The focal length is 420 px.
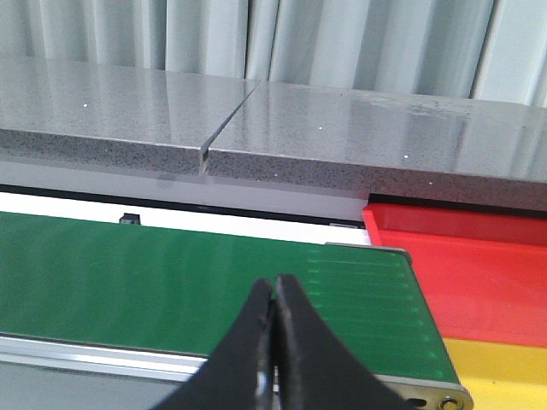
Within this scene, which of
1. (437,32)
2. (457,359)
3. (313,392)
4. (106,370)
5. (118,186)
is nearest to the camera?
(313,392)

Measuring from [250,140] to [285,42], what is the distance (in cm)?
70.0

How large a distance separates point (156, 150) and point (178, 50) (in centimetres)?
78.0

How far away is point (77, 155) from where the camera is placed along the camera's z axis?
0.552 m

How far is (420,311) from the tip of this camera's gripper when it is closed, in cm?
22.8

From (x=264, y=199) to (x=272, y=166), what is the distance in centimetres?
5.6

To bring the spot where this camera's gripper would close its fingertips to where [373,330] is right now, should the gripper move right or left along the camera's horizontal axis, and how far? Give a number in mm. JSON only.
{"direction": "right", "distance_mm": 66}

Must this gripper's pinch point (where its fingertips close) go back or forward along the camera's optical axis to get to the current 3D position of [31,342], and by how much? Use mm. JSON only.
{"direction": "forward", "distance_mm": 142}

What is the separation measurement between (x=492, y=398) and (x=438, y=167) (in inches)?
11.17

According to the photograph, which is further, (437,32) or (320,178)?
(437,32)

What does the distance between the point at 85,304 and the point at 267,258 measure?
5.65 inches

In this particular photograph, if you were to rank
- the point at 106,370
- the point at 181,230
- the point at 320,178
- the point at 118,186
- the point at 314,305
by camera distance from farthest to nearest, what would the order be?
1. the point at 118,186
2. the point at 320,178
3. the point at 181,230
4. the point at 314,305
5. the point at 106,370

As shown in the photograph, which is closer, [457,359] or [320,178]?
[457,359]

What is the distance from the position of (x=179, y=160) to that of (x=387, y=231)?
289mm

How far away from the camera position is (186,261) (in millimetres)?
346

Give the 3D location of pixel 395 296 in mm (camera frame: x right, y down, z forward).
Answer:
(96, 78, 325)

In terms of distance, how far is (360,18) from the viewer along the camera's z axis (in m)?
1.167

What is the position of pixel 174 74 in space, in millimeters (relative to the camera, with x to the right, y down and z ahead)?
(-253, -317, 1113)

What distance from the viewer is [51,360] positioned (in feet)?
0.856

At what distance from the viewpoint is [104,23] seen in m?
1.221

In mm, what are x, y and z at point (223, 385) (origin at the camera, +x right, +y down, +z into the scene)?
(-7, 30, 66)

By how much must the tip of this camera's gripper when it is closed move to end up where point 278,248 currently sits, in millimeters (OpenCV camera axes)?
(4, 16, 260)

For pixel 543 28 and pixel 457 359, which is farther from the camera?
pixel 543 28

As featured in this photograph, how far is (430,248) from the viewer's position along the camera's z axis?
1.740 feet

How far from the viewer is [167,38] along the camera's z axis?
1.201 m

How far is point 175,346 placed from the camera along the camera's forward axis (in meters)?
0.262

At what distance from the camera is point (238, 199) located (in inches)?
22.71
